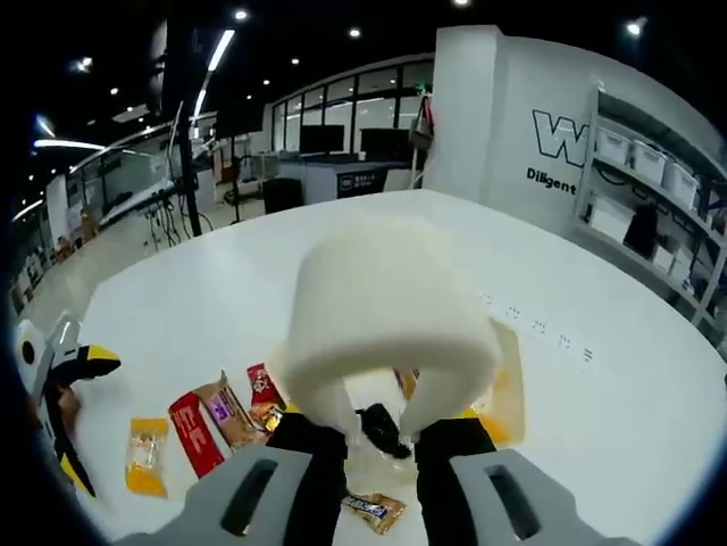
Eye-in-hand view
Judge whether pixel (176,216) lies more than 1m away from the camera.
Yes
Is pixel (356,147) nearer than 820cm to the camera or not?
Yes
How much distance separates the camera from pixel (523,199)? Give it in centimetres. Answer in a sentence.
The camera is separated from pixel (523,199) by 196.3cm.
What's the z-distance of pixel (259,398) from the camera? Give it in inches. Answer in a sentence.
Measured from the camera, pixel (259,398) is 6.3in away.
